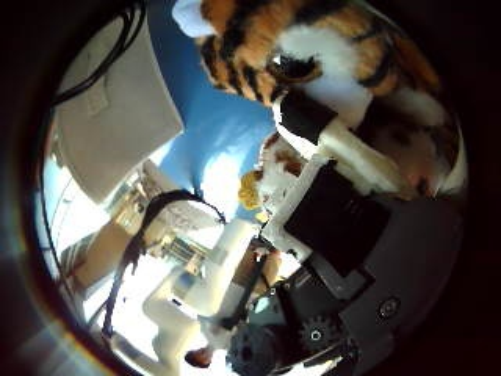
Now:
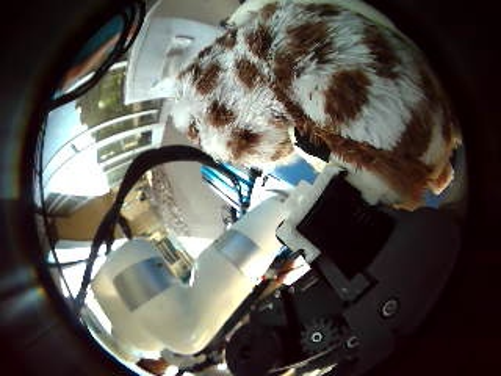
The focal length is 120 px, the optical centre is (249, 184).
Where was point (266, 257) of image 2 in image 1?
[235, 254]
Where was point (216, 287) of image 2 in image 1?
[213, 275]
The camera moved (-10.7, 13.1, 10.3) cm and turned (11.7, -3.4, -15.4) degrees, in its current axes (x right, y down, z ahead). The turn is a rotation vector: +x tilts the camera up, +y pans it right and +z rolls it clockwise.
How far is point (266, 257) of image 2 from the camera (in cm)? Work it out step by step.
Match in image 1: (235, 254)
Lens distortion: too large to triangulate
Estimated depth ≈ 16.1 cm
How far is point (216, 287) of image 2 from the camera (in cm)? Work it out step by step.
Match in image 1: (213, 275)
Lens distortion: too large to triangulate
Estimated depth ≈ 11.3 cm
